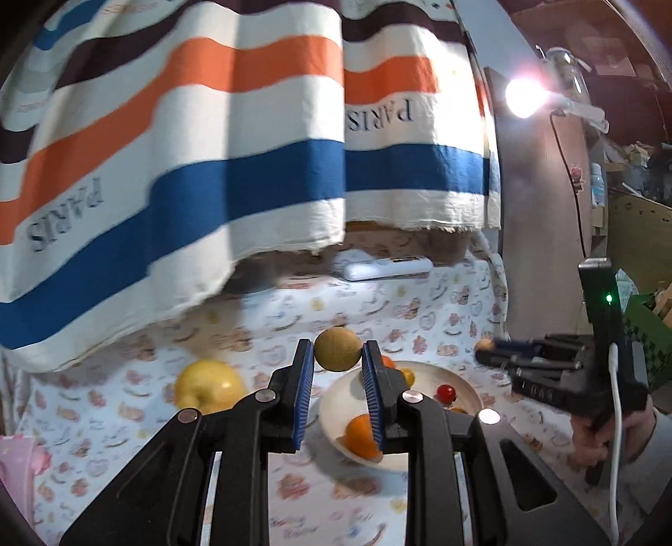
### what depth is the point at (x=352, y=99) at
Options: 12.9in | 7.1in
12.9in

### I'd like the distance from the camera to the point at (x=387, y=116).
Options: 5.6in | 12.1in | 26.1in
12.1in

### camera to the point at (x=323, y=126) distance pls
Options: 4.7in | 9.1in
9.1in

### What's the range from the camera to the point at (x=423, y=235)?
Options: 67.4in | 35.9in | 19.1in | 10.2in
19.1in

### What's the depth to the point at (x=227, y=80)?
Options: 3.5in | 5.2in | 7.6in
7.6in

### Is it more than 20in from the camera to the point at (x=396, y=162)?
Options: Yes | No
No

